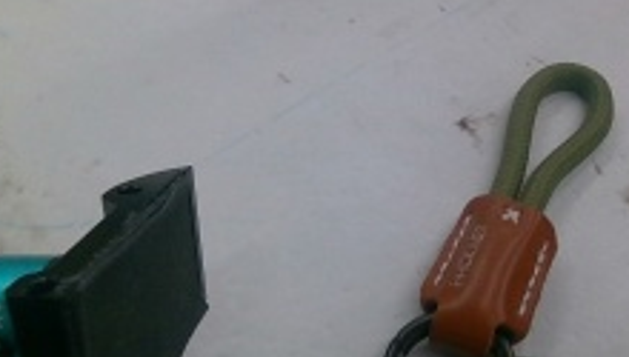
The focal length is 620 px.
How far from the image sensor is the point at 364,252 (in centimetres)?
15.2

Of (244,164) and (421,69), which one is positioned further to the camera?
(421,69)

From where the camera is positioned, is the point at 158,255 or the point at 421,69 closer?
the point at 158,255

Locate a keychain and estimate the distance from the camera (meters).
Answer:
(496, 284), 0.130 meters

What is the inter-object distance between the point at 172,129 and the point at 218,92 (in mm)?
19

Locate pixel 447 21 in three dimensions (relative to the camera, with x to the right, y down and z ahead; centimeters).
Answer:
(4.6, -5.4, 21.2)

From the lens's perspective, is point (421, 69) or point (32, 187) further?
point (421, 69)

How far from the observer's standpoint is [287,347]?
13.7cm

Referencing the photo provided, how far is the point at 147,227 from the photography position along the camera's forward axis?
8.6cm

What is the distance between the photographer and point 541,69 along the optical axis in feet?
0.61

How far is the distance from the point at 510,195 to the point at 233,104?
0.09 m

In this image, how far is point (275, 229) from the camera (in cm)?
15.8

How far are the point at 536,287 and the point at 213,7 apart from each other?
147 millimetres

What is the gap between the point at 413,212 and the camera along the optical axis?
15.9 centimetres

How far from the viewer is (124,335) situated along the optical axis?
7.8 cm

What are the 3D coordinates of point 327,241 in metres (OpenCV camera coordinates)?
(0.004, 0.016, 0.155)

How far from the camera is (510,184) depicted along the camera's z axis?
0.522ft

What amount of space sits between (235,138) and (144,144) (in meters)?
0.03
